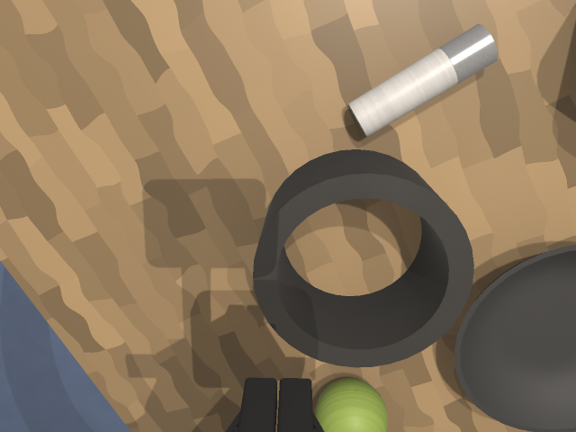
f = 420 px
TCP centering move for the ball at (351, 408): right 4 cm, down 9 cm
the battery at (425, 79) target offset from the jaw tips: right 6 cm, up 8 cm, forward 10 cm
the roll of tape at (385, 310) L/R of the fingertips: right
sideways move to the spot at (463, 22): right 8 cm
end effector advance needed to reach the bowl at (524, 345): 11 cm
hand lateral shift for the bowl at (524, 345): right 14 cm
